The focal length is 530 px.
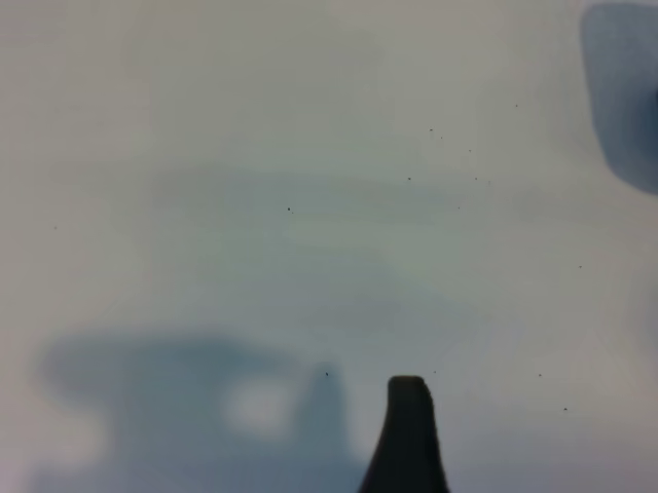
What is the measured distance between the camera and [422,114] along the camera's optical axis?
0.359 meters

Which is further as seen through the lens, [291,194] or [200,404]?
[291,194]

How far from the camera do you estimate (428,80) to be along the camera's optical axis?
37.5 cm

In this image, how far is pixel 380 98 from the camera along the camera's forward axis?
0.361m

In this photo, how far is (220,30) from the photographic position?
1.218ft

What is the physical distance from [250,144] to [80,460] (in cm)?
19.1

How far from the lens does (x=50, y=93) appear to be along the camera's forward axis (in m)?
0.328

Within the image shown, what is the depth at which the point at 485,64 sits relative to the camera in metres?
0.393

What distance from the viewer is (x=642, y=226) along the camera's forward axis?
0.337m

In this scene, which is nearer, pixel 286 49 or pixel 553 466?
pixel 553 466

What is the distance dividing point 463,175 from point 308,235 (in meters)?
0.109

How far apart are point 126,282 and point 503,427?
0.207 m

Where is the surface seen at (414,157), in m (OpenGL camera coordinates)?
(0.051, 0.048, -0.341)

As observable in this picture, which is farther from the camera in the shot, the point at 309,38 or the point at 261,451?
the point at 309,38

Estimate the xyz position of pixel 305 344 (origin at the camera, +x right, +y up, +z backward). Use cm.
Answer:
(-1.5, -5.8, -27.6)

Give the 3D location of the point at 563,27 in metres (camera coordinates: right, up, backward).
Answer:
(0.180, 0.162, -0.422)

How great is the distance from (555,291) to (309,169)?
0.161 meters

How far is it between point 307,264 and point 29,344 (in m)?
0.143

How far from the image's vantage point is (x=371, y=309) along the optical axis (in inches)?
11.39

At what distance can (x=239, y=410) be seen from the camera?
0.259 metres

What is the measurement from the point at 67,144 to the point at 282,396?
19.3 cm
